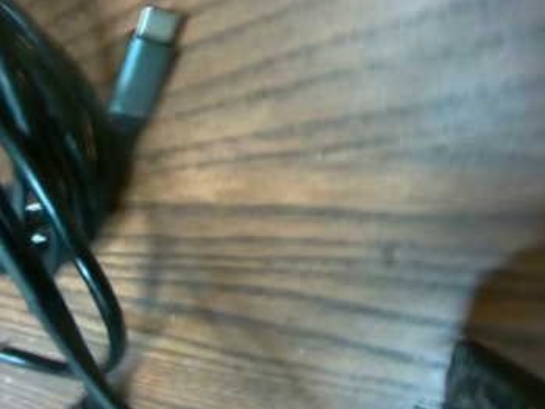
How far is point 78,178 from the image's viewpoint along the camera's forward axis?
0.123m

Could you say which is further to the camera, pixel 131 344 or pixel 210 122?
pixel 131 344

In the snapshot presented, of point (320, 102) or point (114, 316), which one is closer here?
point (320, 102)

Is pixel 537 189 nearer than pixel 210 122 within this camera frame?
Yes

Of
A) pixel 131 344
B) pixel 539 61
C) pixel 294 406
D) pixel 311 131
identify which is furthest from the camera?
pixel 131 344

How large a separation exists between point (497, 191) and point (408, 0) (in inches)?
1.51

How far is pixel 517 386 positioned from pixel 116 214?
0.359 feet

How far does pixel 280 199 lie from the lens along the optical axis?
0.390ft

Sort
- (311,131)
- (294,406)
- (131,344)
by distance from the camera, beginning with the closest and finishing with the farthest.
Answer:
(311,131) → (294,406) → (131,344)

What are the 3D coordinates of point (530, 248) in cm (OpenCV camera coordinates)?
(4.6, 0.8, 9.7)

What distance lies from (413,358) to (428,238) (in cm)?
2.8

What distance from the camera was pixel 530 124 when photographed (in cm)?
9.1

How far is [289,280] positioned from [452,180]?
0.147 ft

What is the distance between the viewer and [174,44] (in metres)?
0.120

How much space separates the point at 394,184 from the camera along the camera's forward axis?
0.105 meters

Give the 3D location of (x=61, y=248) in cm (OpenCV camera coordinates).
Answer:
(-5.3, 1.1, 12.4)

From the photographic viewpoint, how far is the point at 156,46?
0.120 m

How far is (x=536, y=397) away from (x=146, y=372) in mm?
118

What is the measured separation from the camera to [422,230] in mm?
106

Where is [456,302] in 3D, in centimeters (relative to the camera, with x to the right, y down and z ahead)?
(3.6, 1.9, 10.6)

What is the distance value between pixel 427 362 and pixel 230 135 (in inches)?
2.62

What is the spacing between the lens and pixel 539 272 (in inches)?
3.84

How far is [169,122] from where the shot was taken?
128 mm
